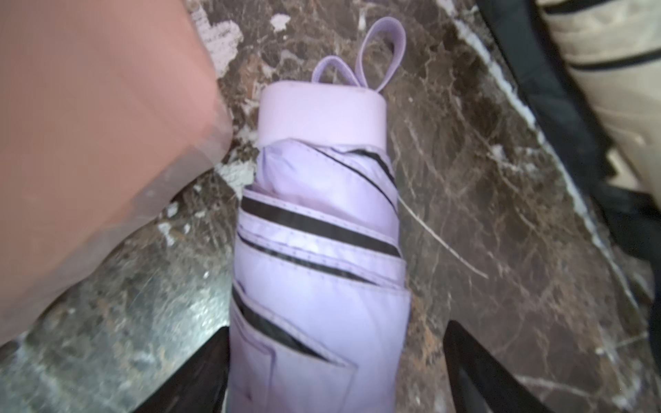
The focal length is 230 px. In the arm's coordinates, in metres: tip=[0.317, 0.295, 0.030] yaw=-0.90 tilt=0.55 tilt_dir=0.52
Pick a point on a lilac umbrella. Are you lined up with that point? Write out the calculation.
Lilac umbrella: pixel (334, 197)
Spot straight below the gripper: (334, 323)
Error right in the picture ≈ -0.005 m
Error up in the picture ≈ 0.052 m
Picture right, in the arm's axes = (cos(yaw), sin(yaw)) = (cos(-0.90), sin(-0.90)) = (0.622, -0.783)
Picture up, in the arm's axes = (-sin(yaw), cos(yaw)) = (0.783, 0.622)
Move = error right * picture right + error up * picture up = -0.005 * (0.622, -0.783) + 0.052 * (0.783, 0.622) = (0.038, 0.036) m
Target = tip + move = (0.317, 0.295) + (0.038, 0.036) = (0.355, 0.331) m
Length of the move = sqrt(0.038^2 + 0.036^2) = 0.052 m
Lined up (within 0.02 m)? 0.052 >= 0.02, so no
